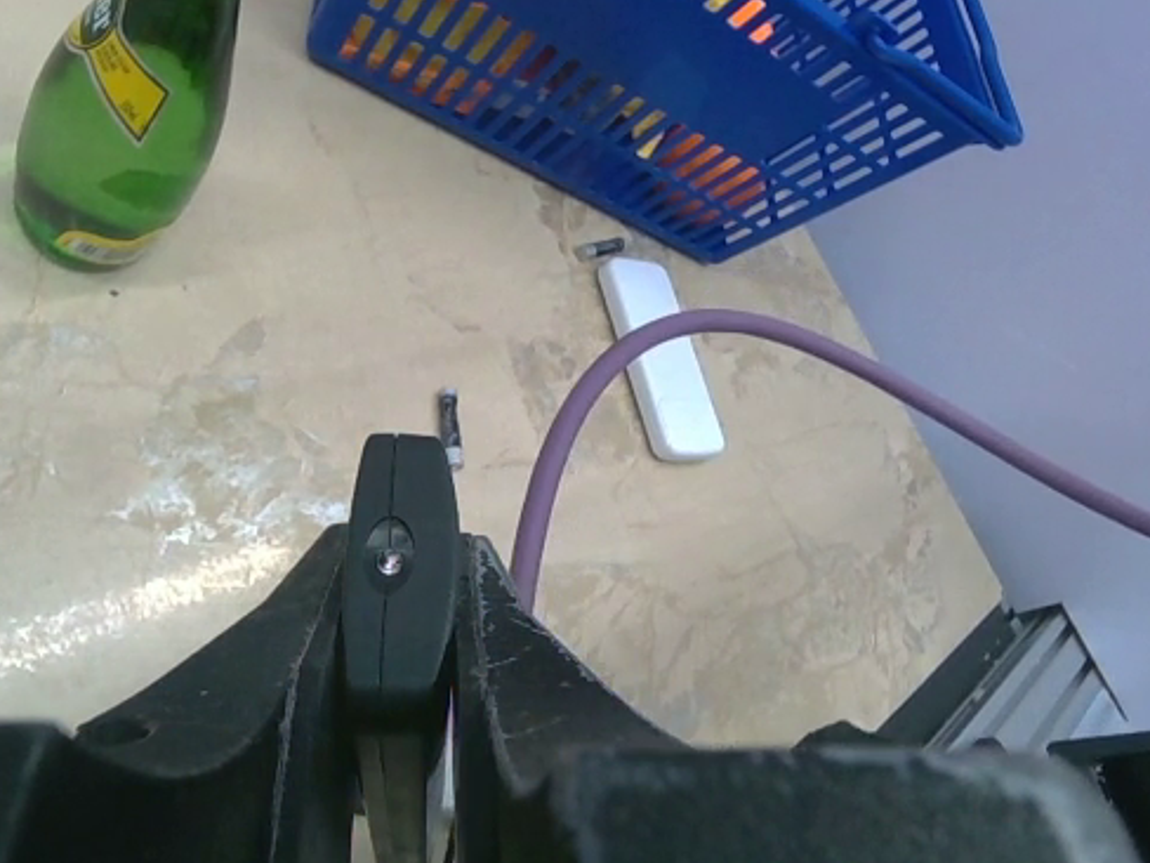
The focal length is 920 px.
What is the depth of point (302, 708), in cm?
8.1
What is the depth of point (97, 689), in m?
0.328
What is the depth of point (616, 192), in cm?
59.8
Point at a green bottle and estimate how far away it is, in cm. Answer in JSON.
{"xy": [123, 119], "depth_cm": 31.2}
